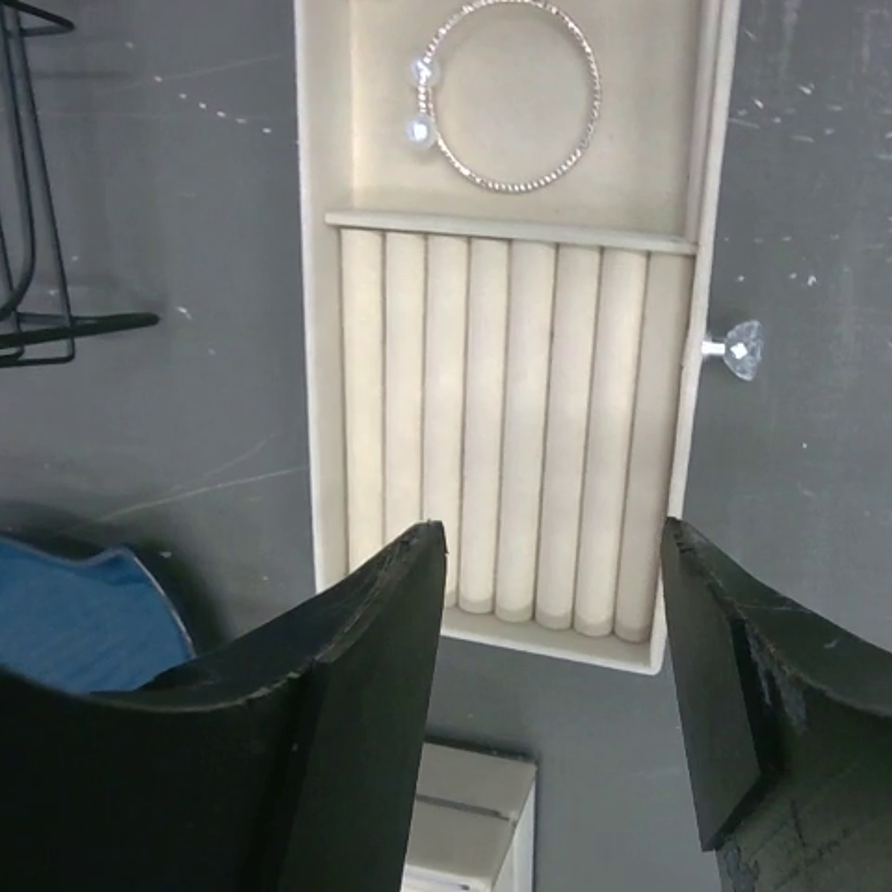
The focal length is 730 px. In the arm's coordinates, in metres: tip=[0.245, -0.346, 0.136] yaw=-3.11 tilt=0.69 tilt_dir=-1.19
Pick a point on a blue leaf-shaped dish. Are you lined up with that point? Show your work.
Blue leaf-shaped dish: at (82, 627)
Going straight down, the gripper lands at: (635, 435)
Error right in the picture ≈ -0.259 m
Error up in the picture ≈ -0.106 m
Picture right, in the arm's axes = (cos(yaw), sin(yaw)) = (cos(-3.11), sin(-3.11)) = (-1.000, -0.032)
Picture up, in the arm's axes = (-sin(yaw), cos(yaw)) = (0.032, -1.000)
Move = error right × picture right + error up × picture up = -0.259 × (-1.000, -0.032) + (-0.106) × (0.032, -1.000) = (0.256, 0.114) m
Goal = tip + move = (0.245, -0.346) + (0.256, 0.114) = (0.501, -0.232) m
Distance to move = √(0.256² + 0.114²) = 0.280 m
Lined up (within 0.02 m)? 0.280 ≥ 0.02, so no
